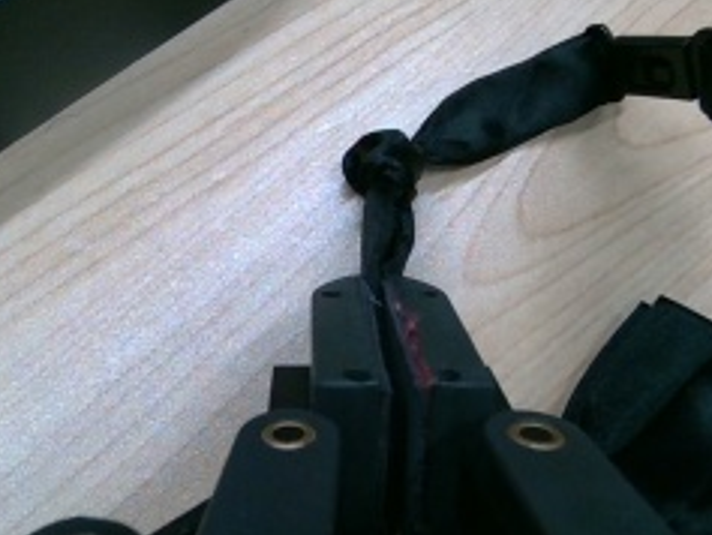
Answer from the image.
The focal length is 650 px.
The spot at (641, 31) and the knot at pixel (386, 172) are 7.9cm apart.
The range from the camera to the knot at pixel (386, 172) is 10.6cm.
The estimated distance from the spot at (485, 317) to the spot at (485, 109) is 3.8cm.
